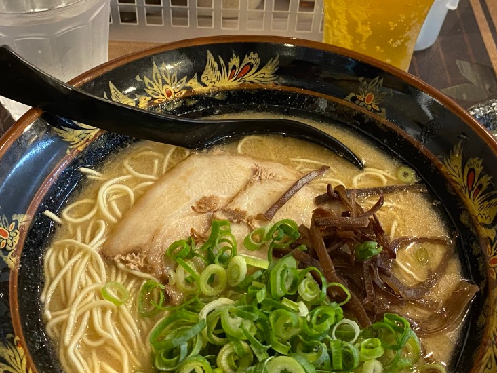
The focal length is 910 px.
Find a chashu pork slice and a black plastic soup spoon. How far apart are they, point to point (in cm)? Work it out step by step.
Chashu pork slice: pixel (203, 203), depth ≈ 40.5 cm
Black plastic soup spoon: pixel (134, 118), depth ≈ 40.5 cm
Difference across the image ≈ 4.9 cm
Depth difference = 40.5 − 40.5 = 0.0 cm
Distance = √(difference across the image² + depth difference²) = √(4.9² + 0.0²) = 4.9 cm
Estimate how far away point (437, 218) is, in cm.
40.4
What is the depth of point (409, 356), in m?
0.365
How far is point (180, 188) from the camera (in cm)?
40.7
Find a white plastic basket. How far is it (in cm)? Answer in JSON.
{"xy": [251, 1], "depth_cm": 51.6}
